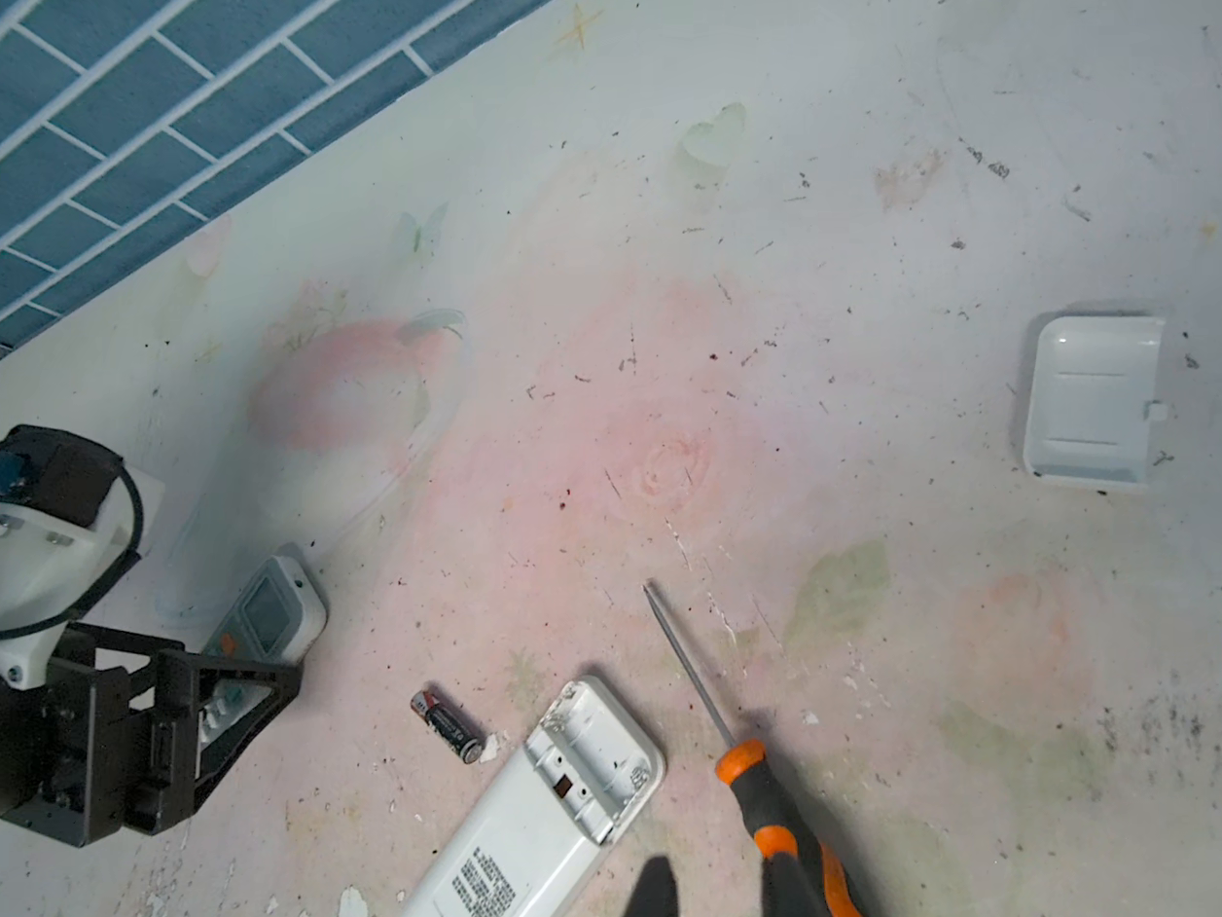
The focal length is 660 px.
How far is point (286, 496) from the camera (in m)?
0.40
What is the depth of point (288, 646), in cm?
34.8
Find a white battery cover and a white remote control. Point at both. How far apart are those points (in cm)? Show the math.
White battery cover: pixel (1092, 400), depth ≈ 22.5 cm
White remote control: pixel (538, 832), depth ≈ 25.5 cm
Gap across the image ≈ 24.9 cm
Depth gap = 25.5 − 22.5 = 3.0 cm
Straight-line distance = √(gap across the image² + depth gap²) = √(24.9² + 3.0²) = 25.1 cm
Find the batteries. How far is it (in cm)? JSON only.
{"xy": [447, 720], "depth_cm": 29.8}
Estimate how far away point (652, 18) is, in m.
0.36
